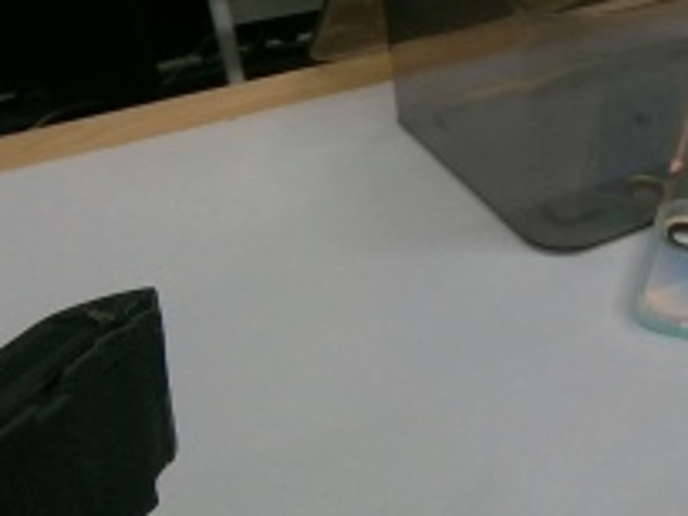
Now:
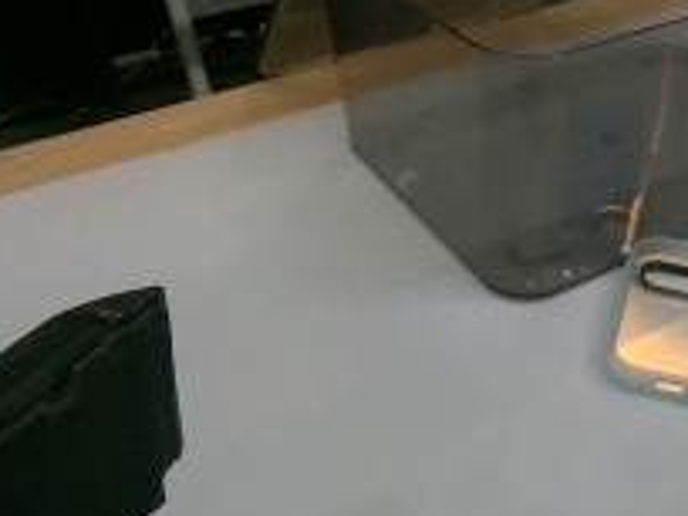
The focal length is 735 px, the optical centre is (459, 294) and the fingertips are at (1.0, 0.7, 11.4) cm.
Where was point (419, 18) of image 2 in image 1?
out of view
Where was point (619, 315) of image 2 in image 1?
[648, 267]
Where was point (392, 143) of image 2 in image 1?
[438, 118]
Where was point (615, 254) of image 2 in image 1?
[645, 216]
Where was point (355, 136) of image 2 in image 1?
[403, 112]
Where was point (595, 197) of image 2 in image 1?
[627, 168]
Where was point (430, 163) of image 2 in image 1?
[473, 135]
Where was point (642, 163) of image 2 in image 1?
[674, 139]
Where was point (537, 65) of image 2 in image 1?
[581, 51]
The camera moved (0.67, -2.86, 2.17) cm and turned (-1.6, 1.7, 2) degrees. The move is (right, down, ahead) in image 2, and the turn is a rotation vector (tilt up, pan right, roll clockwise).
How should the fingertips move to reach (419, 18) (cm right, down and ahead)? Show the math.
Same point in image 1: out of view, so can't triangulate
Depth ≈ 25.3 cm
Right of the camera = (x - centre x) × depth / focal length = (419 - 459) × 25.3 / 735 = -1.4 cm
Down from the camera = (y - centre y) × depth / focal length = (18 - 294) × 25.3 / 735 = -9.5 cm
From the fingertips = (right, down, depth) - fingertips = (-1.4, -9.5, 25.3) - (1.0, 0.7, 11.4) = (-2.4, -10.2, 13.9) cm
Between the fingers? no
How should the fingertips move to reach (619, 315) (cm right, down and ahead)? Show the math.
Same point in image 1: (648, 267)
Lens distortion: small
Without the rotation = (648, 267) rotated by (1.6, -1.7, -2) degrees = (624, 241)
Shift in y = 241 - 315 = -74 px
Pixels from centre = 241 - 294 = -53 px
Depth = (focal length × move down - pixels from centre × move ahead) / shift = (735 × (-2.86) - (-53) × 2.17) / (-74) = (-2102.1 - (-115.01)) / (-74) = -1987.09 / (-74) = 26.9 cm
Right of the camera = (x - centre x) × depth / focal length = (619 - 459) × 26.9 / 735 = 5.9 cm
Down from the camera = (y - centre y) × depth / focal length = (315 - 294) × 26.9 / 735 = 0.8 cm
From the fingertips = (right, down, depth) - fingertips = (5.9, 0.8, 26.9) - (1.0, 0.7, 11.4) = (4.9, 0.1, 15.5) cm
Between the fingers? no
